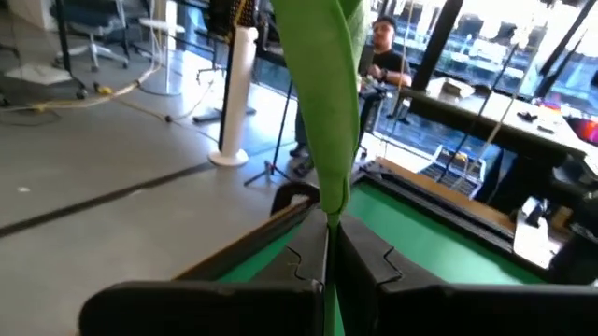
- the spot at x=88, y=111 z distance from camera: 2.63 m
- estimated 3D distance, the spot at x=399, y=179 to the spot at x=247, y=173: 1.84 m
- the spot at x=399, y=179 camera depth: 0.61 m
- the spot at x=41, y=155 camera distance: 1.96 m
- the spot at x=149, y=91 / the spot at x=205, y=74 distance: 0.87 m
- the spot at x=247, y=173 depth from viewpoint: 2.34 m
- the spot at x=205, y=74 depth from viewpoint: 4.02 m
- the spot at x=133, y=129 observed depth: 2.54 m
